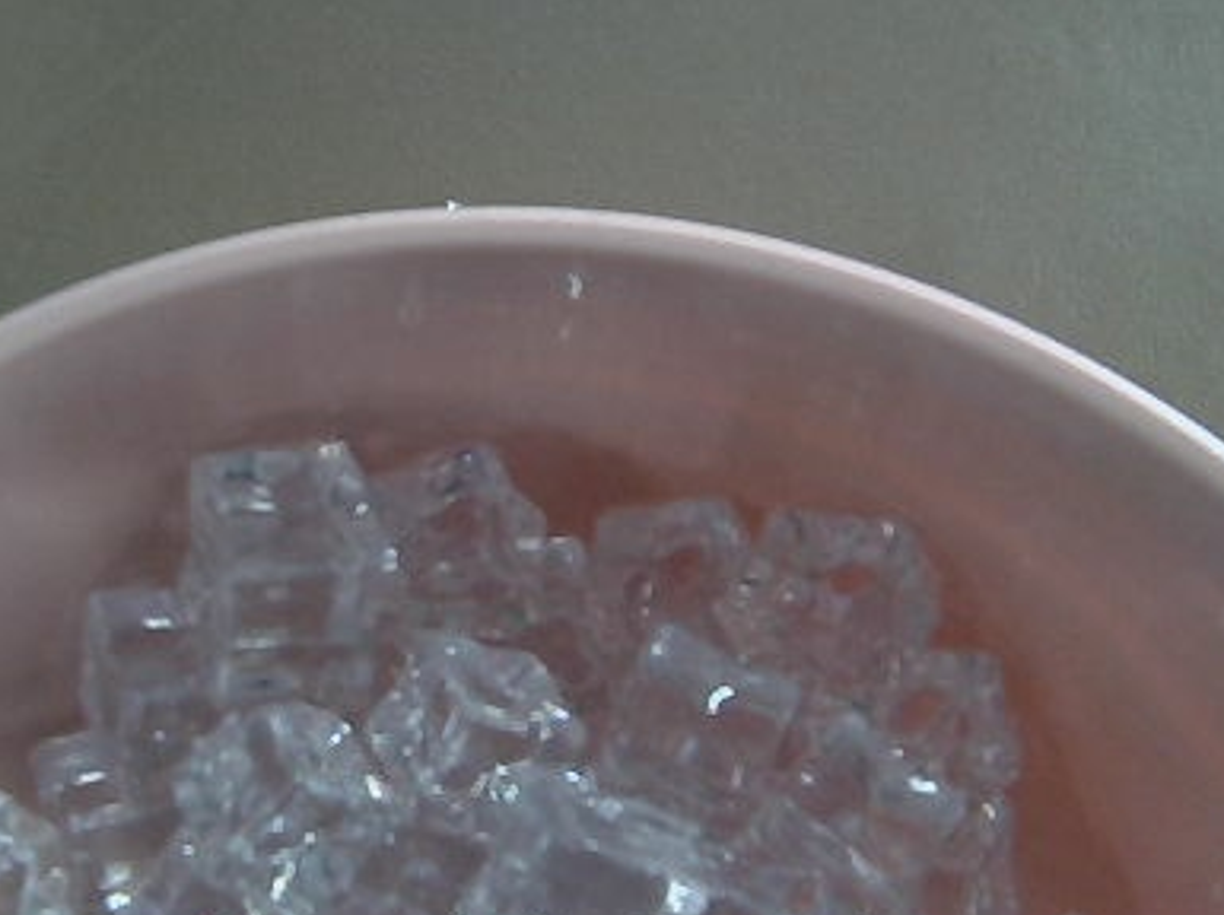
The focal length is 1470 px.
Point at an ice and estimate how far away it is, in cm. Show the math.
Location: (468, 706)
Edges: (367, 736), (553, 681)
Span in pixels = √((553 − 367)² + (736 − 681)²) = 194 px
Actual span ≈ 2.4 cm
Distance = focal length × actual span / span in pixels = 1470 × 2.4 / 194 = 18.2 cm
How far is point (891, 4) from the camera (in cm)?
22.3
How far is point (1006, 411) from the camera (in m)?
0.140
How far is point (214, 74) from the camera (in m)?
0.231
